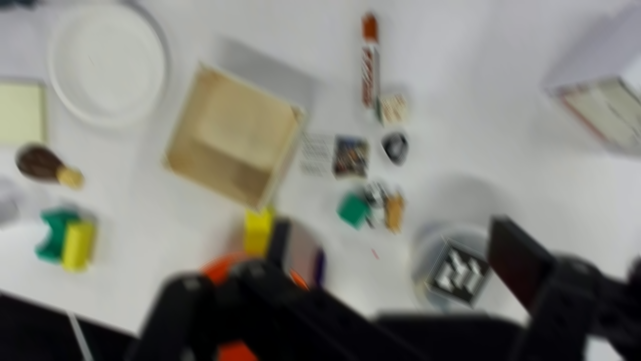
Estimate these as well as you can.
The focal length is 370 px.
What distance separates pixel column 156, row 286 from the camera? 52 centimeters.
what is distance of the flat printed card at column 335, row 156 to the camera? 48 centimeters.
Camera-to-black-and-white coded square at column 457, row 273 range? 41 centimeters.
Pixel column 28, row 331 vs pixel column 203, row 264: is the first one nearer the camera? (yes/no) No.
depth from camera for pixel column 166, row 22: 46 centimeters.
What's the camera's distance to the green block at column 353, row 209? 46 centimeters.
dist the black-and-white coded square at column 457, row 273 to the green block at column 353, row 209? 14 centimeters.
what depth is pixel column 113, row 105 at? 48 centimeters.
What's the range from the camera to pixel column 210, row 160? 48 centimeters.
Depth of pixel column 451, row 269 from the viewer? 41 centimeters.
